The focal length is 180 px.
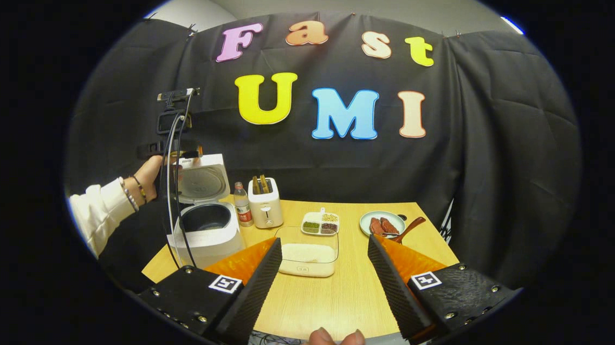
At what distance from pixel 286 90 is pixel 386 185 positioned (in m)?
0.80

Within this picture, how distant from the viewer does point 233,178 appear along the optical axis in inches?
37.27

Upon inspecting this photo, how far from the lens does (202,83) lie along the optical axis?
72.0 cm

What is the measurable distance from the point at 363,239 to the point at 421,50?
1249 millimetres

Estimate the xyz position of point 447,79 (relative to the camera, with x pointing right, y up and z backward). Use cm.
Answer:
(85.2, 65.3, -65.8)

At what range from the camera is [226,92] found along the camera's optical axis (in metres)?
0.75

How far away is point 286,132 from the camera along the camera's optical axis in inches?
34.18

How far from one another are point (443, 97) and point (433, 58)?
308 mm

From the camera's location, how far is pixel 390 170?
90.7 cm

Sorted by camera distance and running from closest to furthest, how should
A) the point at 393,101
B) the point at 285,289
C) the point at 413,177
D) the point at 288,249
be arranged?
1. the point at 285,289
2. the point at 288,249
3. the point at 393,101
4. the point at 413,177

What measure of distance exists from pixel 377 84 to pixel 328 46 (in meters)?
0.36

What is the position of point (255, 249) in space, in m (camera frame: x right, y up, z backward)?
(-0.042, -0.068, -0.120)

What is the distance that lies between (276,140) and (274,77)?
378 millimetres

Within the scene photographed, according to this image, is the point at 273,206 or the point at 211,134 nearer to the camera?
the point at 273,206

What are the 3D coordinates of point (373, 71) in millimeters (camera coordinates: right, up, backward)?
(336, 610, -733)

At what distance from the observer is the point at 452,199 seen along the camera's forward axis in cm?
77.8

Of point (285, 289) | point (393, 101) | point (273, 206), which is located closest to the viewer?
point (285, 289)

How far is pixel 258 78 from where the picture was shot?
0.74 m

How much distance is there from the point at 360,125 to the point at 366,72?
340 millimetres

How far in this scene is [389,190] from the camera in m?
0.94

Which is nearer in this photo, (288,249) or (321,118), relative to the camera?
(288,249)

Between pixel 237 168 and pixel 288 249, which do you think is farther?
pixel 237 168

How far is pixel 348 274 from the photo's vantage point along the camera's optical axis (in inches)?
17.45
